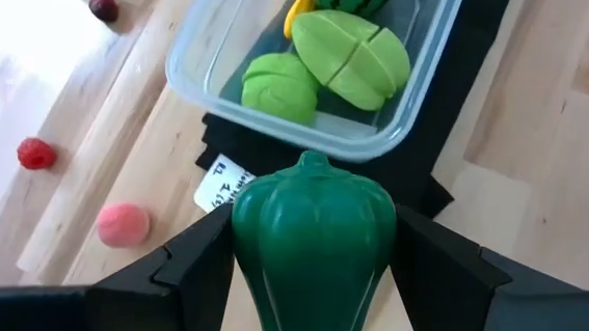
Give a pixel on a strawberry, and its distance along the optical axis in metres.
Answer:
(36, 154), 0.248 metres

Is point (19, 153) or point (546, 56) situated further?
point (19, 153)

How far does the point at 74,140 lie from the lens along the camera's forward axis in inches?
10.51

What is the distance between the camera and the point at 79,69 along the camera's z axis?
281 mm

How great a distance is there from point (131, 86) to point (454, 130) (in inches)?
9.70

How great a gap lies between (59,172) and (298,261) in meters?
0.26

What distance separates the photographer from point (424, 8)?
232 mm

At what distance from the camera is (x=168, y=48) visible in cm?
27.3

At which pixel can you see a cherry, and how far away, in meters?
(104, 6), 0.272 meters

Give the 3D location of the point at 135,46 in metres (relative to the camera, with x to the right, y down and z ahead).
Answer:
(-0.134, -0.101, 0.278)

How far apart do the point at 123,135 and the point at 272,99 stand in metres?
0.14

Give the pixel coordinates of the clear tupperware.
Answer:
[190,77]

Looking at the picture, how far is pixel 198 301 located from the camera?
6.9cm

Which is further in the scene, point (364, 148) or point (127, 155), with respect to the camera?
point (127, 155)

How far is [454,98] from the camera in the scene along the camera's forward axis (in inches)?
8.64

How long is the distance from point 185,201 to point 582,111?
27.0 centimetres

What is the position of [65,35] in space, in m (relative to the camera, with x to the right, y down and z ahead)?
(-0.203, -0.115, 0.290)

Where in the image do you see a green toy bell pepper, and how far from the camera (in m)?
[309,244], 0.083 m

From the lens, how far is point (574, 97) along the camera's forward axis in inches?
8.53

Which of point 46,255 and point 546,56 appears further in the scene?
point 46,255

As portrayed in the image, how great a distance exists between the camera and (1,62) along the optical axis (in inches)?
11.56
